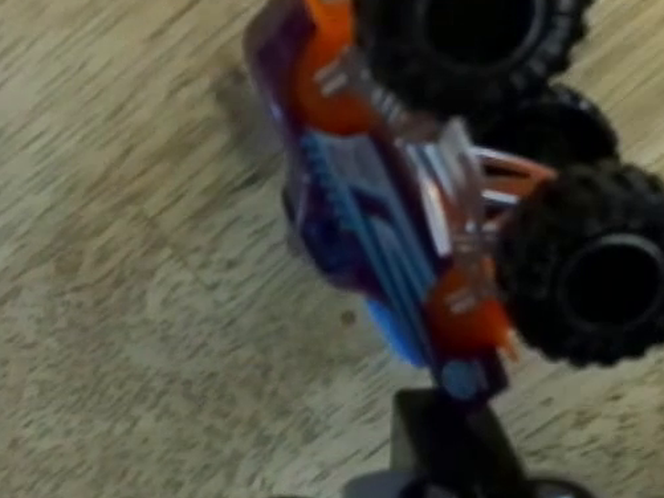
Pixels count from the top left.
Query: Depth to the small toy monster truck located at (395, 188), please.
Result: It's about 134 mm away.
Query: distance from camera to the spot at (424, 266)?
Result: 136 mm from the camera.
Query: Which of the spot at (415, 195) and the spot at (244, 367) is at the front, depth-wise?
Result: The spot at (415, 195), it seems.
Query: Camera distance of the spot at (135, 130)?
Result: I'd say 189 mm.
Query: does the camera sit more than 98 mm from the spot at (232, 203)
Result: yes
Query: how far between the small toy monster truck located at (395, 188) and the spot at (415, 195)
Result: Roughly 3 mm.
